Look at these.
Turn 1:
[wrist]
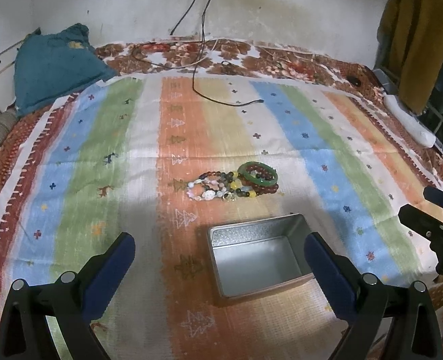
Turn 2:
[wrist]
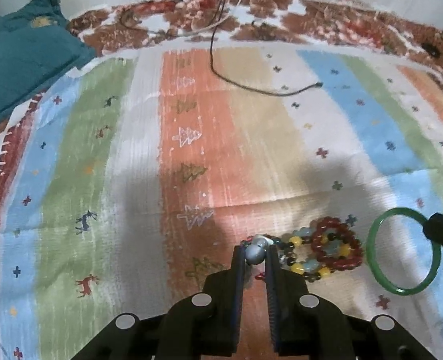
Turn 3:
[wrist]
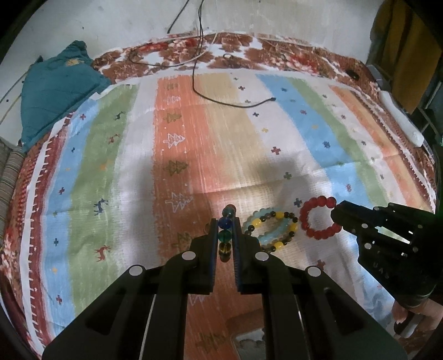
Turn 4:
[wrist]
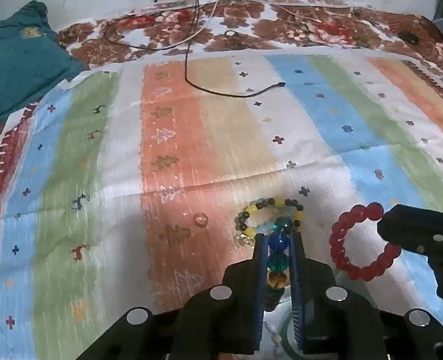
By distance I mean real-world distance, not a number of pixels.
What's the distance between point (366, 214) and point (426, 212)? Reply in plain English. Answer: I get 45mm.
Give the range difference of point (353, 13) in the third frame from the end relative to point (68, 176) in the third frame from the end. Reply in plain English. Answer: About 339mm further away.
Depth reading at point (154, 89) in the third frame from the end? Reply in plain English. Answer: Somewhere near 421mm.
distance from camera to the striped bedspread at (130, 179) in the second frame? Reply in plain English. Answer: The depth is 310mm.
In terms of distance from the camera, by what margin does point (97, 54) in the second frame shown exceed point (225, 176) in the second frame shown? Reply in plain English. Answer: Point (97, 54) in the second frame shown is 203mm farther back.
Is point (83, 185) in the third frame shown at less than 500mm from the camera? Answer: Yep
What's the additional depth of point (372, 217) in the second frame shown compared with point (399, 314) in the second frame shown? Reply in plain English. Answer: Roughly 78mm.
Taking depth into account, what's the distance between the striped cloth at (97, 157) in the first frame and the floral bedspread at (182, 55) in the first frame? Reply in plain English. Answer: Straight line: 630mm.
